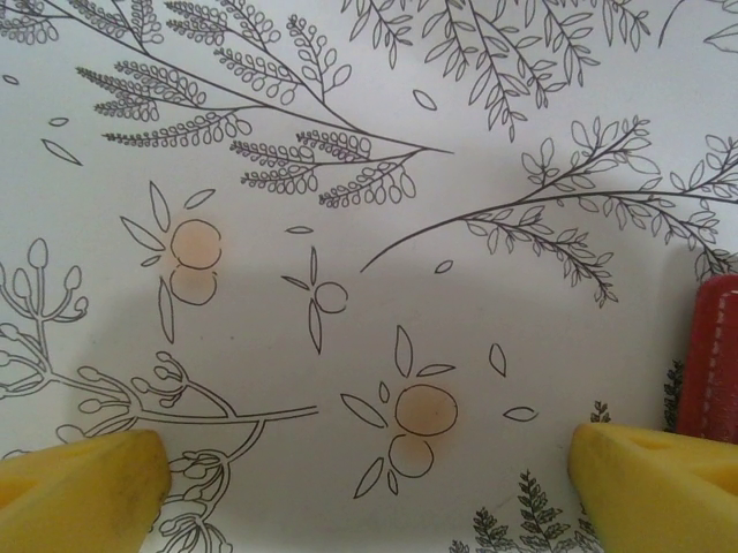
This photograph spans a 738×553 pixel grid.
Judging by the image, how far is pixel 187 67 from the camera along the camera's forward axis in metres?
0.09

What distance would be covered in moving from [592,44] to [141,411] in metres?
0.12

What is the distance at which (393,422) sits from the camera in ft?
0.30

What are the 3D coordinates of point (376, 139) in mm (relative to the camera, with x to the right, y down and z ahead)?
(1, -28, 91)

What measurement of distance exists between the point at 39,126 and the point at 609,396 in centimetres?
13.0

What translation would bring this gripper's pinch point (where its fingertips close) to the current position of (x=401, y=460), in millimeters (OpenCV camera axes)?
(4, 4, -1)

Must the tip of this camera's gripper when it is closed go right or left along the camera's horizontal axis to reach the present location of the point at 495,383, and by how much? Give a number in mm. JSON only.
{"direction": "right", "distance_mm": 23}

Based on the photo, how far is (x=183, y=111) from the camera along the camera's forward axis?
91 mm

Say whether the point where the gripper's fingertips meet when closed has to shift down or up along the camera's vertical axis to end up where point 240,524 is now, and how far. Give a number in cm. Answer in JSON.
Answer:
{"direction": "down", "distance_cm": 1.8}

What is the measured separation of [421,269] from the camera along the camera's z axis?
9.2cm

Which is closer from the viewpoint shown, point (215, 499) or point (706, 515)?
point (706, 515)

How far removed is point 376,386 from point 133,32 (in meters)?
0.09

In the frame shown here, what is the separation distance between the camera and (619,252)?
9.2cm

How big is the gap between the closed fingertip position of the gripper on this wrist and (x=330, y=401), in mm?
14

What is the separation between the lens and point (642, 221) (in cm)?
9.1

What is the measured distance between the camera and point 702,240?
0.301ft

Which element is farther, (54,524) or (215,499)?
(215,499)

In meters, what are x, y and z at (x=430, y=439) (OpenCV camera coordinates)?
(0.012, 0.034, 0.093)

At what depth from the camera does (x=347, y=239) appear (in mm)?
92

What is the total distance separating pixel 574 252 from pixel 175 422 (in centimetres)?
8.9

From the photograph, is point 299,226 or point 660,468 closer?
point 660,468

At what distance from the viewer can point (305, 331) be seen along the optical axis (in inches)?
3.63

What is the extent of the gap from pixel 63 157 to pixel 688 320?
0.13m

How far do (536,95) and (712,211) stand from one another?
0.04 meters

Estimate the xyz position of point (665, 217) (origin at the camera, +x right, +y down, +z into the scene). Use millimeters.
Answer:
(60, -12, 91)
